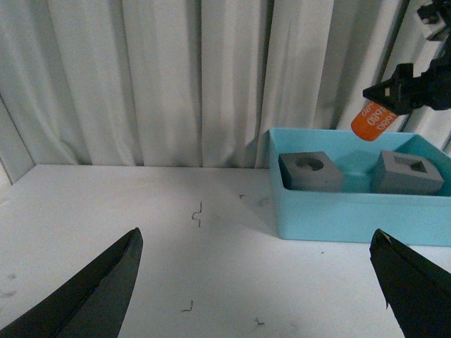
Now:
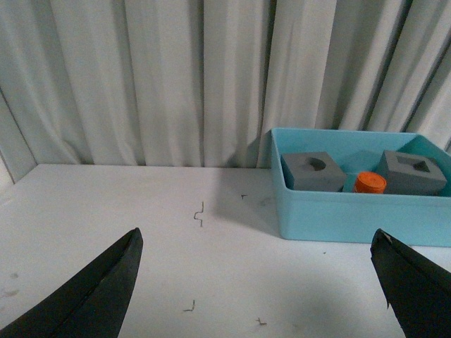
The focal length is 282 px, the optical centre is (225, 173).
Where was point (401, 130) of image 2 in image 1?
[398, 130]
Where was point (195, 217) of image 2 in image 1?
[193, 218]
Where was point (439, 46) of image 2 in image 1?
[436, 45]
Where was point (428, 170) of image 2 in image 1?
[425, 170]
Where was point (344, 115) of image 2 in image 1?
[342, 115]
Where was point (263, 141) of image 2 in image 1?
[261, 141]
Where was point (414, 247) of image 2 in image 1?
[412, 247]
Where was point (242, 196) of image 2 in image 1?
[240, 196]
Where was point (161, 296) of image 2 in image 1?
[159, 297]
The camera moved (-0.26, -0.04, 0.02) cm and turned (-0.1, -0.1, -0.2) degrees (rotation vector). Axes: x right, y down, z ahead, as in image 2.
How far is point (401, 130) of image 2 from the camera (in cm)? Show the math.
In image 1: (398, 130)
Lens distortion: small
Corrected for the turn = (398, 130) rotated by (0.1, 0.1, 0.2) degrees = (399, 130)
Parallax in x = 399 - 401 = -2 px, too small to triangulate
Depth ~ 61.1 cm
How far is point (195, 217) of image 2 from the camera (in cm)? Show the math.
In image 1: (193, 218)
Lens distortion: small
Corrected for the turn = (193, 218) rotated by (0.1, 0.1, 0.2) degrees = (193, 217)
Parallax in x = 193 - 195 = -2 px, too small to triangulate
Depth ~ 50.8 cm
